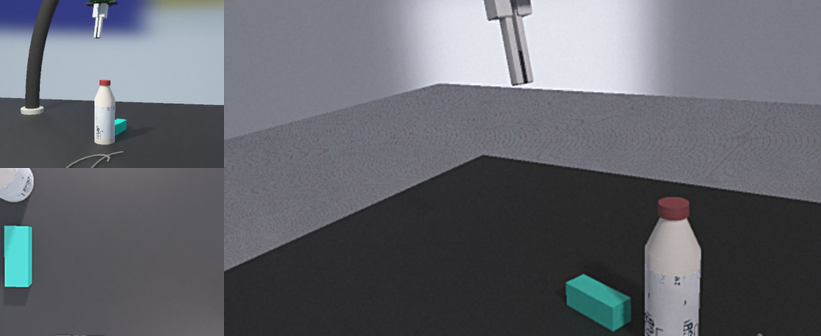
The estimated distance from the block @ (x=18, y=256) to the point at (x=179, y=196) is 23 centimeters.
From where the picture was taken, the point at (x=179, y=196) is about 41 centimeters away.
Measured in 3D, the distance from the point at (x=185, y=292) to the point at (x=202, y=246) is 7 centimeters.
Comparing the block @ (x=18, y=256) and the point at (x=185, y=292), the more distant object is the point at (x=185, y=292).
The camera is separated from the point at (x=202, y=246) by 42 centimeters.
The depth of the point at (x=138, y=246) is 40 centimeters.
